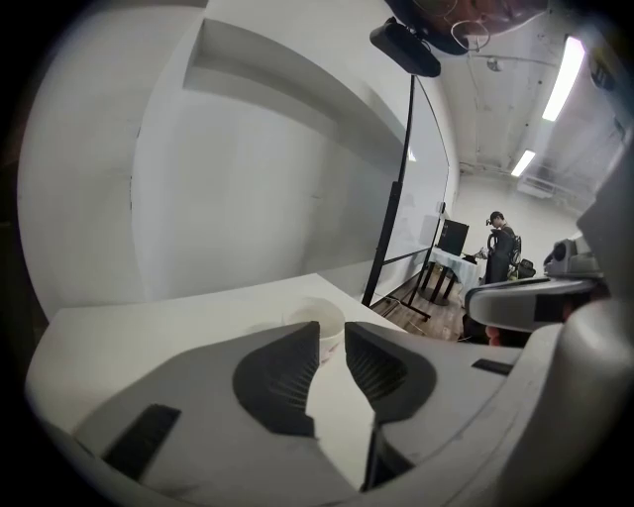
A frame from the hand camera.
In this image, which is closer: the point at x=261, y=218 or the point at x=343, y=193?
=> point at x=261, y=218
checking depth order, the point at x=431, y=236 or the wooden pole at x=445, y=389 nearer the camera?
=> Not in this picture
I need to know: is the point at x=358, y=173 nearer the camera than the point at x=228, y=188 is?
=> No
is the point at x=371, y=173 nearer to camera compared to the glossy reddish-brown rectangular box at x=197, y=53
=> Not in frame
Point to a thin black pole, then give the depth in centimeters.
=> x=389, y=220, 50 centimetres
